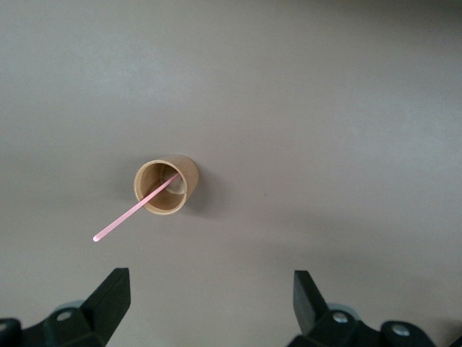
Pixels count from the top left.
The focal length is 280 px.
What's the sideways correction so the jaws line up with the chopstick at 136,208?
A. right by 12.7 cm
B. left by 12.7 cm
B
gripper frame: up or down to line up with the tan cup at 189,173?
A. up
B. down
A
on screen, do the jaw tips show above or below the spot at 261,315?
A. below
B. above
B
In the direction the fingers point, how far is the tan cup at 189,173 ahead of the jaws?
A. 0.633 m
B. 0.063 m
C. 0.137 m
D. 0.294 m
D
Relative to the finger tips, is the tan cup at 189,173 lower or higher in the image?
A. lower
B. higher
B
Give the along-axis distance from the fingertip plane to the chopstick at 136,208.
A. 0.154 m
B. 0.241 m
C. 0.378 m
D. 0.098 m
B
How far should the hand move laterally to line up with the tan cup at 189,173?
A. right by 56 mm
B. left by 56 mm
B
